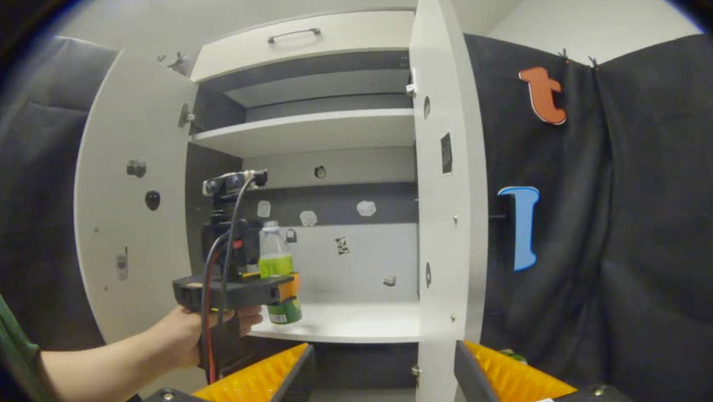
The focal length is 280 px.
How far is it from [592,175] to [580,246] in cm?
30.4

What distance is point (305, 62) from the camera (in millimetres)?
513

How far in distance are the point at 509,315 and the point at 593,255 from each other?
0.434m

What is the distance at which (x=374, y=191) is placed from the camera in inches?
29.93

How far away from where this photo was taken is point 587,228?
734mm

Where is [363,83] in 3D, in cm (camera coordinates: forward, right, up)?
(65.7, 1.2, 35.2)

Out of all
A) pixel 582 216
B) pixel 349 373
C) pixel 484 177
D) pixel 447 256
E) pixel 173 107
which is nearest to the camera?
pixel 484 177

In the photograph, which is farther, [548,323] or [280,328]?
[548,323]

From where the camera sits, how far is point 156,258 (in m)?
0.386

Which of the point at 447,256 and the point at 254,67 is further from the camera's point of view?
the point at 254,67

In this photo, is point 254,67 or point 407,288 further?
point 407,288

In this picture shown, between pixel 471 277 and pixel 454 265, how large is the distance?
0.125 ft

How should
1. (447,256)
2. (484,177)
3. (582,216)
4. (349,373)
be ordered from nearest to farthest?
(484,177), (447,256), (349,373), (582,216)

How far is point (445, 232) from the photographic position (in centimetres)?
25.7

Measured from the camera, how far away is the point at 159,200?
40.8cm

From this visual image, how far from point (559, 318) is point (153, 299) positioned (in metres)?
1.268

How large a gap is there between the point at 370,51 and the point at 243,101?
42.1cm

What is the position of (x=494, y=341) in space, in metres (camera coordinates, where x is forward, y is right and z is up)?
(0.796, 0.514, -0.588)

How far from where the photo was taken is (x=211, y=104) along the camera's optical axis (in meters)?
0.574

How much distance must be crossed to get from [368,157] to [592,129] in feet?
2.884

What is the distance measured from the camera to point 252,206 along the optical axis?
0.787 metres

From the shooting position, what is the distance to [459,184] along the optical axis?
0.211 metres

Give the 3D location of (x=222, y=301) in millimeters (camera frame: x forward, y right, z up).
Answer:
(241, -142, -111)
